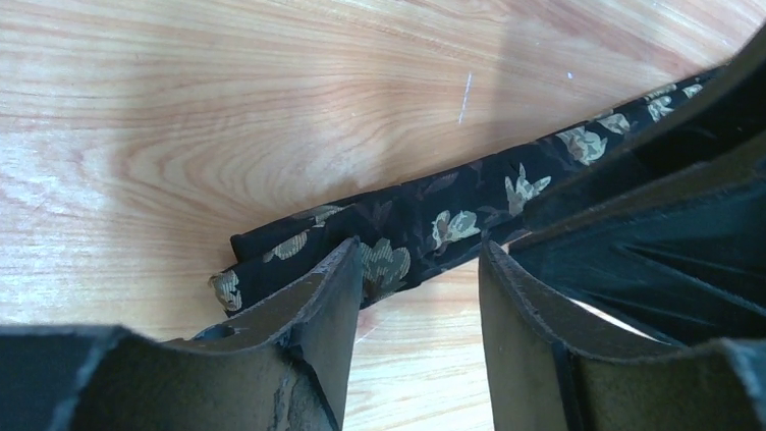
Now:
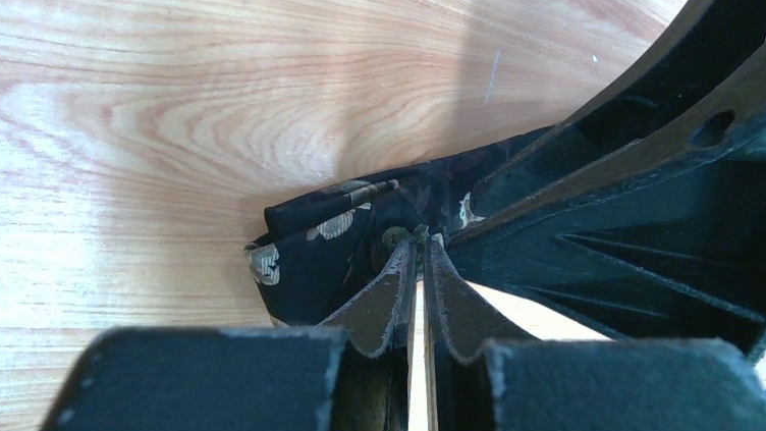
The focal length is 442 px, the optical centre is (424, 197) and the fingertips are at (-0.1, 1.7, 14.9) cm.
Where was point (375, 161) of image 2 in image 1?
[347, 188]
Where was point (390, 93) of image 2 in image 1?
[361, 121]
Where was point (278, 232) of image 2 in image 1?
[243, 258]
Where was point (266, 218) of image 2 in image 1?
[233, 247]
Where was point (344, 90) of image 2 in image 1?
[314, 121]
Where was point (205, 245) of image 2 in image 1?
[179, 278]
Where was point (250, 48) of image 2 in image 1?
[218, 87]
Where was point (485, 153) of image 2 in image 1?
[456, 174]
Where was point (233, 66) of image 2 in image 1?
[202, 105]
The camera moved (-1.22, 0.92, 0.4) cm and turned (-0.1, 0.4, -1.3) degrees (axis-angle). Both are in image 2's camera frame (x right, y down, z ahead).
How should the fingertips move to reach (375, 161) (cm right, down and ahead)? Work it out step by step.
Match in image 1: (347, 188)
Lens distortion: small
With the camera's turn undone = (347, 188) rotated by (0.1, -0.4, 1.3) degrees = (344, 185)
Shift in x = 344 − 375 = -31 px
Pixels from centre = 344 − 424 = -80 px
Depth = (focal length × move right − pixels from centre × move ahead) ÷ shift = (442 × (-1.22) − (-80) × 0.4) ÷ (-31) = (-539.24 − (-32)) ÷ (-31) = -507.24 ÷ (-31) = 16.4 cm
Right of the camera = (x − centre x) × depth ÷ focal length = (375 − 424) × 16.4 ÷ 442 = -1.8 cm
Down from the camera = (y − centre y) × depth ÷ focal length = (161 − 197) × 16.4 ÷ 442 = -1.3 cm
From the fingertips = (right, down, depth) − fingertips = (-1.8, -1.3, 16.4) − (-0.1, 1.7, 14.9) = (-1.7, -3.0, 1.5) cm
If I closed now, would that point be between the fingertips? no
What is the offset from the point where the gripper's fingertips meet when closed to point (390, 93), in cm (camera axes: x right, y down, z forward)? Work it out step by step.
Match in image 1: (361, 121)
Lens distortion: small
With the camera's turn undone = (361, 121) rotated by (0.1, -0.4, 1.3) degrees = (360, 119)
Shift in x = 360 − 390 = -30 px
Pixels from centre = 360 − 424 = -64 px
Depth = (focal length × move right − pixels from centre × move ahead) ÷ shift = (442 × (-1.22) − (-64) × 0.4) ÷ (-30) = (-539.24 − (-25.6)) ÷ (-30) = -513.64 ÷ (-30) = 17.1 cm
Right of the camera = (x − centre x) × depth ÷ focal length = (390 − 424) × 17.1 ÷ 442 = -1.3 cm
Down from the camera = (y − centre y) × depth ÷ focal length = (93 − 197) × 17.1 ÷ 442 = -4.0 cm
From the fingertips = (right, down, depth) − fingertips = (-1.3, -4.0, 17.1) − (-0.1, 1.7, 14.9) = (-1.2, -5.7, 2.2) cm
If I closed now, would that point be between the fingertips? no
